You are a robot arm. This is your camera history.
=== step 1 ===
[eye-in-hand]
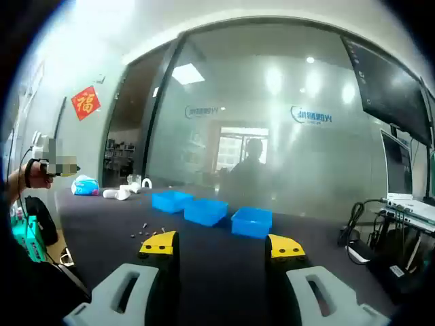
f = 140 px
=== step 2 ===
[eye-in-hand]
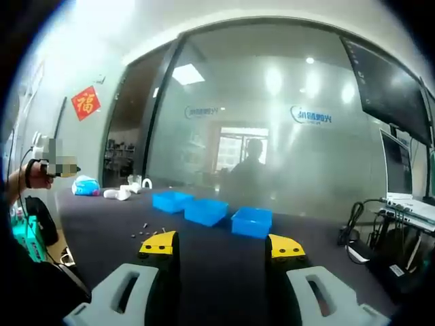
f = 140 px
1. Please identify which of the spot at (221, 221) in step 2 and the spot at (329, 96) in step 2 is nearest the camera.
the spot at (221, 221) in step 2
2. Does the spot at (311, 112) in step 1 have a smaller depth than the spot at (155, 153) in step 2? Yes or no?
yes
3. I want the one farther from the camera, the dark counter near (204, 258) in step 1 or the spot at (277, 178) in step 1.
the spot at (277, 178) in step 1
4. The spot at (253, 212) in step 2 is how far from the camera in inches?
21.2 inches
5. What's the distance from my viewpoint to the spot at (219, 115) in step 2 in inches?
31.4 inches
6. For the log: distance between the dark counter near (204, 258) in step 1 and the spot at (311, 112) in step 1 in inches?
31.3 inches
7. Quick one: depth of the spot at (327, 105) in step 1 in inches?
23.4 inches
